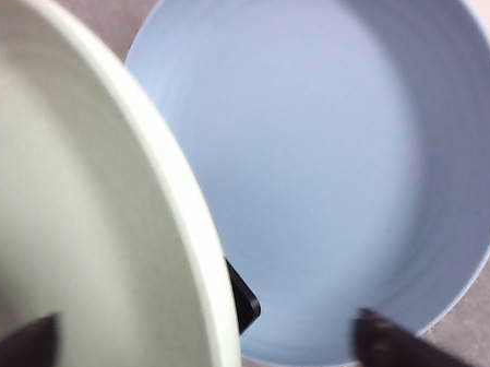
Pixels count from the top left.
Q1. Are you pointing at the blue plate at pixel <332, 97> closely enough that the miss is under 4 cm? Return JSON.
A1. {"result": false}

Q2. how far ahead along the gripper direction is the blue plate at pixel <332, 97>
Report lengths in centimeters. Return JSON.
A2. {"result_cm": 12.5}

